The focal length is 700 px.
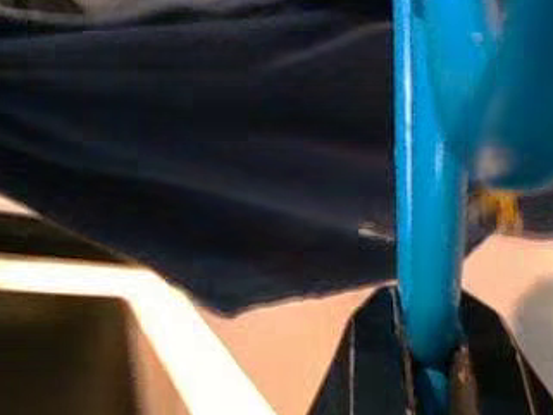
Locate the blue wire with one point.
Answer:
(426, 155)

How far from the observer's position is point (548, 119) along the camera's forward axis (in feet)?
0.240

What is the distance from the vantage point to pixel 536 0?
0.202 feet

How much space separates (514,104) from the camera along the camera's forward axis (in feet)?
0.240

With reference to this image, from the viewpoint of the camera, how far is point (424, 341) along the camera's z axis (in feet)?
0.279

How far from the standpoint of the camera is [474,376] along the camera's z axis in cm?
7.8

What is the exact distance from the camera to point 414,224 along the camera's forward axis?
0.083 m

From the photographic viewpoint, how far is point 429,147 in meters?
0.081
